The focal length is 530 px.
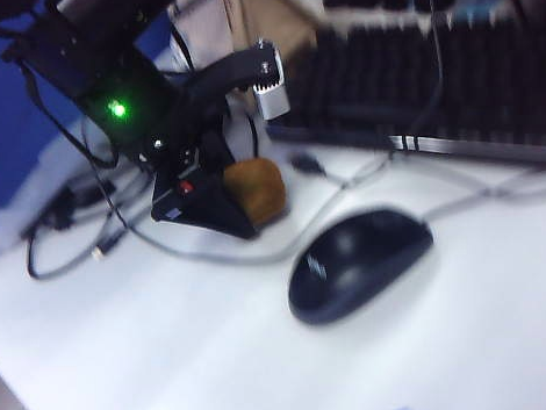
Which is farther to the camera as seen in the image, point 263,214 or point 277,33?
point 277,33

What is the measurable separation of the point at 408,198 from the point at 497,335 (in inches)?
5.26

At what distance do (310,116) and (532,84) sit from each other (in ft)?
0.607

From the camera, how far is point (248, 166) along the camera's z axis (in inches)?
16.63

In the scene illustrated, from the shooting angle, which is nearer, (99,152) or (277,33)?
(277,33)

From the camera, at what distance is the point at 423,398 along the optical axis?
11.49 inches

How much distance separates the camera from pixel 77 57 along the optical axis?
32.8 centimetres

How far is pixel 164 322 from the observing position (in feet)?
1.343

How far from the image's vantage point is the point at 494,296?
1.046 ft

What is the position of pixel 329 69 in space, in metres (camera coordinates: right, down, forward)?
(0.054, -0.129, 0.505)

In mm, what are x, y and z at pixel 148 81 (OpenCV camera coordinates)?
(-81, -80, 355)

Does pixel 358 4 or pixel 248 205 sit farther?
pixel 358 4

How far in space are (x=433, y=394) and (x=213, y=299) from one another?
0.599ft

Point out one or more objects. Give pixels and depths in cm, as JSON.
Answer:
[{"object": "kiwi", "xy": [254, 187], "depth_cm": 41.4}, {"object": "smooth rounded dark grey-blue mouse", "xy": [361, 265], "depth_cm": 33.5}]

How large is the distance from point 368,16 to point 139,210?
1.021ft

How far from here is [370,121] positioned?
441 millimetres

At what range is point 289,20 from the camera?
542 mm

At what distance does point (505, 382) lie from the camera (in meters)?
0.281
